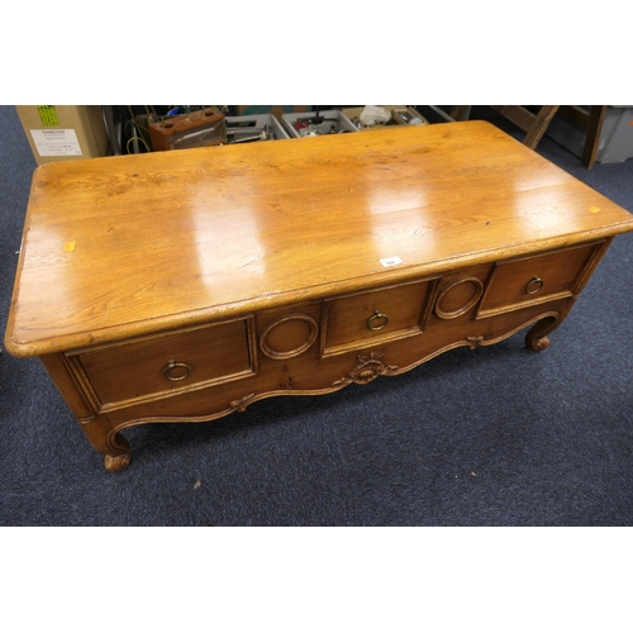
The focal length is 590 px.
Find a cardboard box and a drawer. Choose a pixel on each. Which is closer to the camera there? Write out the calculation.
Cardboard box: at (63, 132), depth ≈ 188.8 cm
Drawer: at (169, 362), depth ≈ 126.1 cm
Comparison: 126.1 < 188.8
Closer: drawer
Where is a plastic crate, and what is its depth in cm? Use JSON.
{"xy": [319, 128], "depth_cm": 234.7}
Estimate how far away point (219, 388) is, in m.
1.370
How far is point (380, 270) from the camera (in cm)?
126.6
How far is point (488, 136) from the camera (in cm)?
168.5
